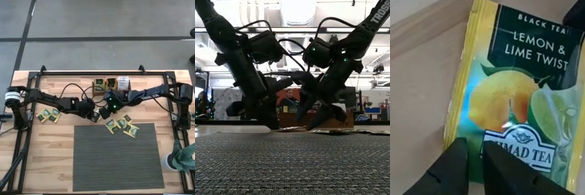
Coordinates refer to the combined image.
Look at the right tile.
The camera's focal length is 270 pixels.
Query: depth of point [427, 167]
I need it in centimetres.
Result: 9.5 cm
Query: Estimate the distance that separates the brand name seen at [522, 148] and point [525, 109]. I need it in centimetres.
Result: 1.6 cm
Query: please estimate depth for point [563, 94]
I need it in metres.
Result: 0.120 m
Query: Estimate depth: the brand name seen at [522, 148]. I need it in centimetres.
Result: 11.1 cm
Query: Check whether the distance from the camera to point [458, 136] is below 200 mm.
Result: yes
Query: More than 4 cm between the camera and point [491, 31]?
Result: yes
